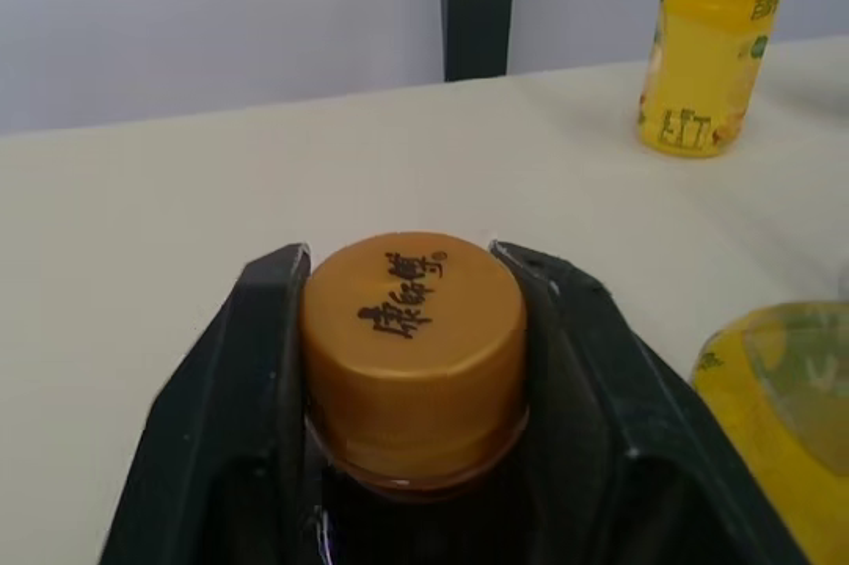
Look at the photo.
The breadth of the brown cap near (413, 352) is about 1.0 in.
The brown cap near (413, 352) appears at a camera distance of 2.9 in.
